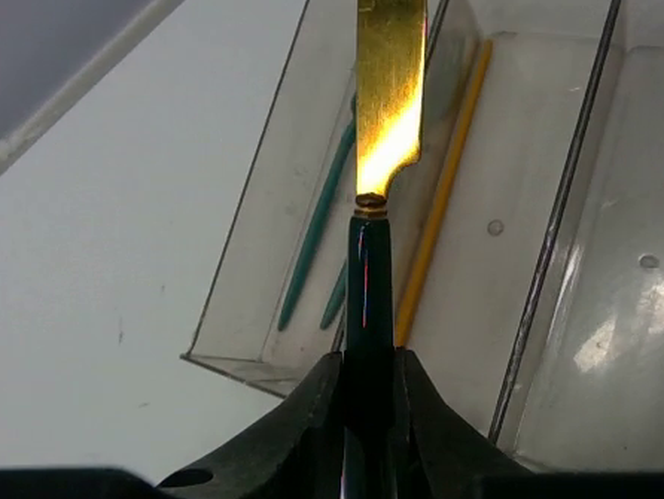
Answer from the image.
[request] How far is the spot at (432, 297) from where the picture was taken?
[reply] Approx. 312 mm
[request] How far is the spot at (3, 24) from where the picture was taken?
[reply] Approx. 460 mm
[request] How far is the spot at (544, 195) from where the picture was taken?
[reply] Approx. 299 mm
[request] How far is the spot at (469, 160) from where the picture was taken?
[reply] Approx. 322 mm
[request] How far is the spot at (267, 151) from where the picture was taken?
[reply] Approx. 317 mm
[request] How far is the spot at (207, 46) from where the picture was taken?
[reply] Approx. 438 mm
